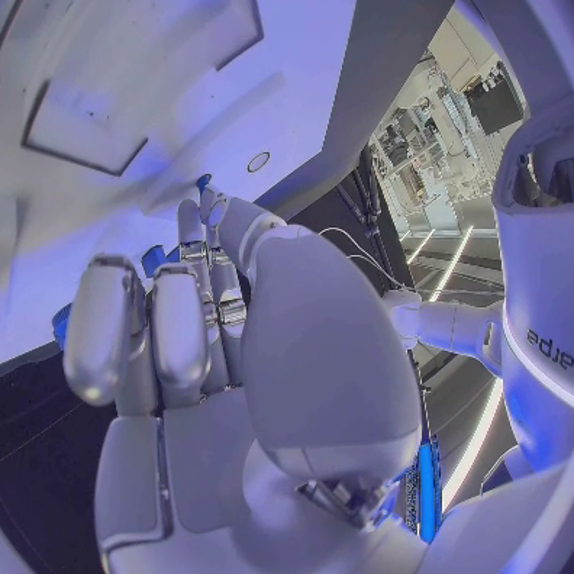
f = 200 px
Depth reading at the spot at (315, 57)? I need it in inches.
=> 3.2
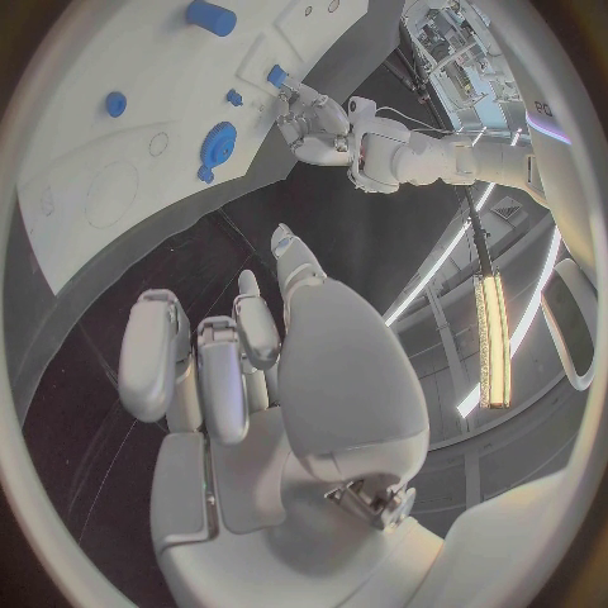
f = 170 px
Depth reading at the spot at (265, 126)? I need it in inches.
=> 10.4
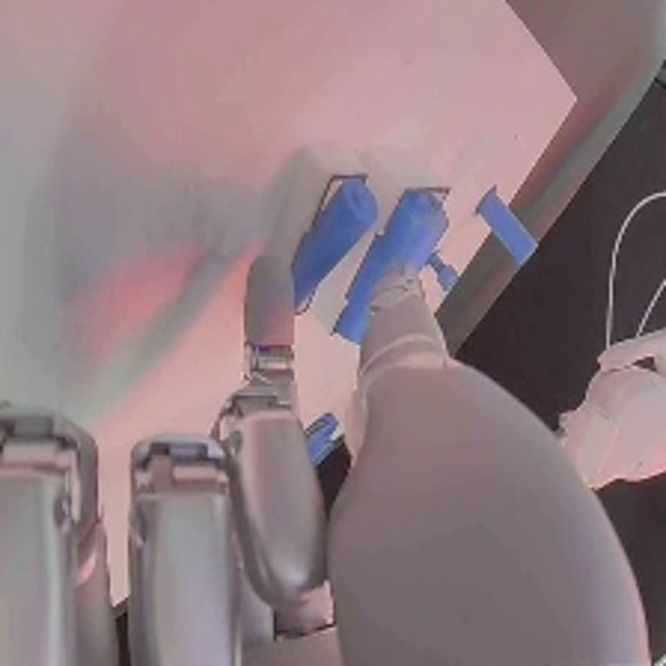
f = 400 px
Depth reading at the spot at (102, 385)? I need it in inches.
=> 4.6
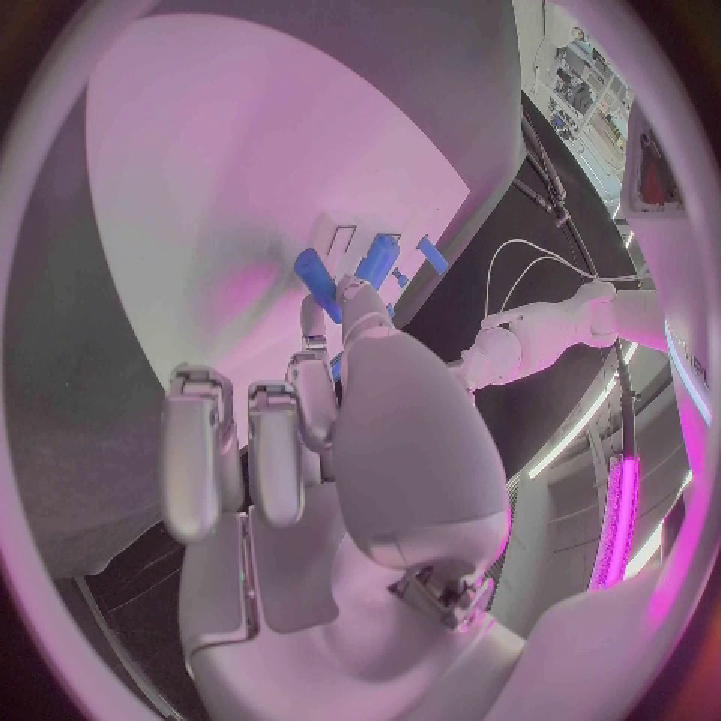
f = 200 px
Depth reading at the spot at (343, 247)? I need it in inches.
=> 5.0
